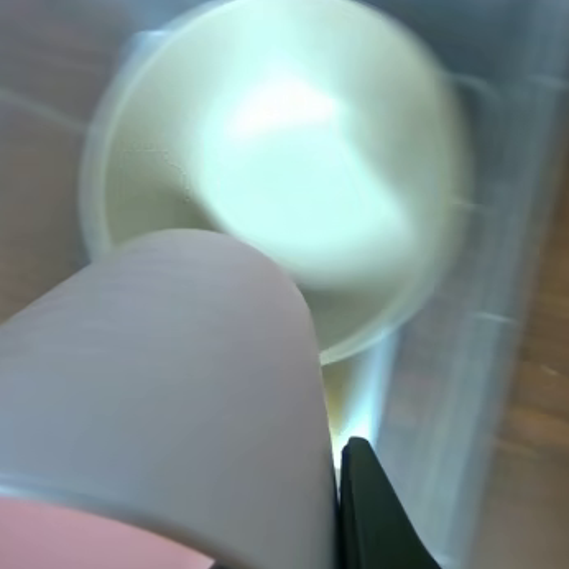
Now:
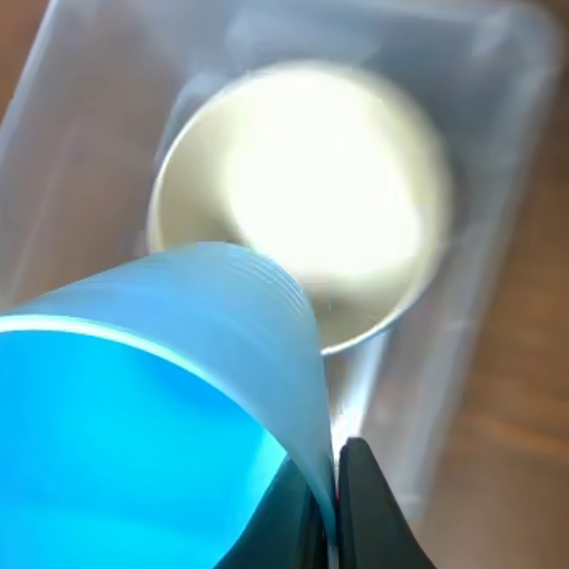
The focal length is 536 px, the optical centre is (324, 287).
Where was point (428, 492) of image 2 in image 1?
[464, 505]
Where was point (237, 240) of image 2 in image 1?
[208, 222]
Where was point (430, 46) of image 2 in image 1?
out of view
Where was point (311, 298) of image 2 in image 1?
[305, 289]
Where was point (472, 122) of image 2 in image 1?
[496, 49]
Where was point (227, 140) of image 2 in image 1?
[189, 95]
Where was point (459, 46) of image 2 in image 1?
out of view
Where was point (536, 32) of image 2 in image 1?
out of view
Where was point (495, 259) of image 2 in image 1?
[533, 219]
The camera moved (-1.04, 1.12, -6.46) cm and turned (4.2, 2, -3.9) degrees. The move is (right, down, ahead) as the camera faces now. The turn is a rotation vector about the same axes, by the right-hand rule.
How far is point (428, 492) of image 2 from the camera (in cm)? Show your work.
Match in image 1: (464, 505)
Lens distortion: small
Corrected for the turn = (464, 505) rotated by (-4.2, -2, 3.9) degrees = (432, 559)
Shift in y = 559 - 492 = 67 px
Pixels from centre = 559 - 287 = 272 px
Depth = (focal length × move down - pixels from centre × move ahead) / shift = (536 × 1.12 - 272 × (-6.46)) / 67 = (600.32 - (-1757.12)) / 67 = 2357.44 / 67 = 35.2 cm
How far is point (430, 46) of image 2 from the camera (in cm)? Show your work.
Match in image 1: out of view, so can't triangulate
Estimated depth ≈ 39.2 cm
